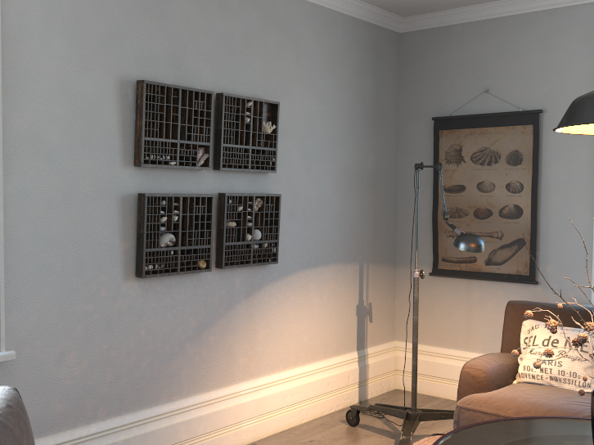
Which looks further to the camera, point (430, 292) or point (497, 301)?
point (430, 292)

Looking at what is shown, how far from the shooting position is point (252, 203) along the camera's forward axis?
4108mm

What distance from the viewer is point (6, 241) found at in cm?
303

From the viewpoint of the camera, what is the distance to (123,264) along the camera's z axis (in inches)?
138

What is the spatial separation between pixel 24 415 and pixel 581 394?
6.17 feet

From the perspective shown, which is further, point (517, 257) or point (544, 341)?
point (517, 257)

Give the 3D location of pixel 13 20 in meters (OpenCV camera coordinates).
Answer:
(-1.18, -0.84, 3.03)

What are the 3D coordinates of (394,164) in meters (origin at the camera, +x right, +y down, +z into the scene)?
(0.73, -0.43, 5.41)

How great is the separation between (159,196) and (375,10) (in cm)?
232

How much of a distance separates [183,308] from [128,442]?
73 cm

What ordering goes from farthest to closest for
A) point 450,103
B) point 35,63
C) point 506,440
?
1. point 450,103
2. point 35,63
3. point 506,440

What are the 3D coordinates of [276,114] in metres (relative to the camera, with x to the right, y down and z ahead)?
(-0.12, -0.63, 4.25)

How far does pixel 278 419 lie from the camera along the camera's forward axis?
14.4 feet

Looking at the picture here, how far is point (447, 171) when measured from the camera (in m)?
5.14

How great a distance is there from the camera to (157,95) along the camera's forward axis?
11.6ft

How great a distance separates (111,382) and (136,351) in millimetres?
196

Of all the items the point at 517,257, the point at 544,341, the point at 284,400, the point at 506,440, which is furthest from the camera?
the point at 517,257

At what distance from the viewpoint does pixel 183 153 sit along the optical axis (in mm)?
3713

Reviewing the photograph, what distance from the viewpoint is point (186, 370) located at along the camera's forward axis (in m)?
3.84

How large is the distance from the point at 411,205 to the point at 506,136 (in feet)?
2.87

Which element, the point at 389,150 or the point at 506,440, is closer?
the point at 506,440

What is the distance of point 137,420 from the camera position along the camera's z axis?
3.56 meters

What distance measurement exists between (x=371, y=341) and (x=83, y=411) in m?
2.44
